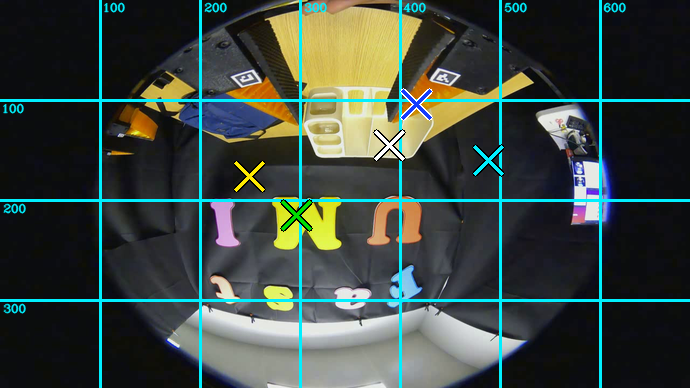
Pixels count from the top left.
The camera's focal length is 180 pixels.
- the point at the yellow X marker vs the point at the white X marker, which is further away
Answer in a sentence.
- It would be the point at the yellow X marker.
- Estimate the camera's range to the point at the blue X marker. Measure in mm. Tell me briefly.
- Approximately 106 millimeters.
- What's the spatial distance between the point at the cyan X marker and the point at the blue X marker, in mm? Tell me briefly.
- About 869 millimeters.
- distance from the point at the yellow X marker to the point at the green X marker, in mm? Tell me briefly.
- Roughly 326 millimeters in a straight line.
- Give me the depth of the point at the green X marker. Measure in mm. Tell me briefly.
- Looks like 789 millimeters.
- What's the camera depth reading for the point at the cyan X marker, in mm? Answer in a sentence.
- The camera is 635 millimeters from the point at the cyan X marker.
